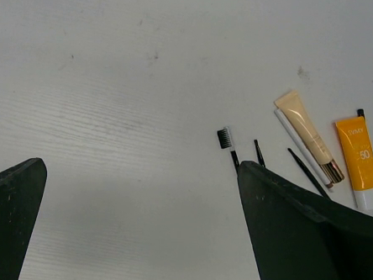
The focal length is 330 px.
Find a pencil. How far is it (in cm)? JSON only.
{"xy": [304, 168], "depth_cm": 40.4}
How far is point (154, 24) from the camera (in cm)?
38.7
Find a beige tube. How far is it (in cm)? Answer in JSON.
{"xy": [306, 133], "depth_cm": 40.0}
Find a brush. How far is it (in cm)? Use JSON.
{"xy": [225, 138], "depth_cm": 38.8}
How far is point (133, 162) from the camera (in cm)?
36.7
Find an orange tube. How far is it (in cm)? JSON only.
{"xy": [361, 156], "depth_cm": 40.6}
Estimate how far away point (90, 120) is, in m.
0.362
